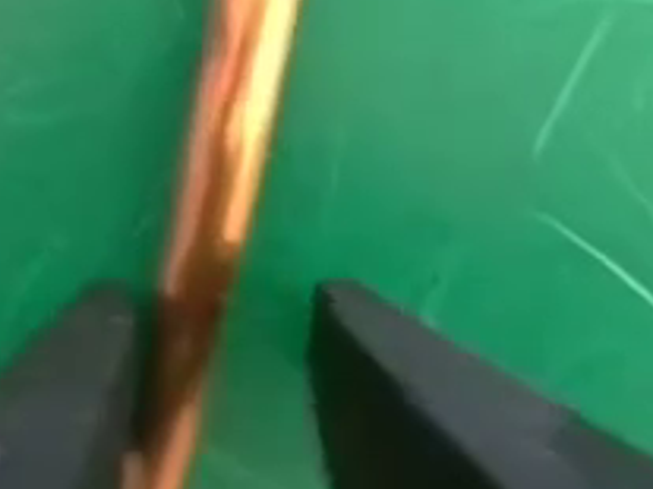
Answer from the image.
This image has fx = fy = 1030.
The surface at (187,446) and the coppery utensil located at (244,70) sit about 1.4 in from each other.
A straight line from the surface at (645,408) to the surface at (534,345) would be 0.5 in long.
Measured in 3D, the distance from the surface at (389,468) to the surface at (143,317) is 1.0 in.
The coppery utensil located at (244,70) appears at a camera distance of 3.7 in.
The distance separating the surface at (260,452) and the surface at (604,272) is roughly 1.4 in.
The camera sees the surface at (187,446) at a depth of 3.8 in.
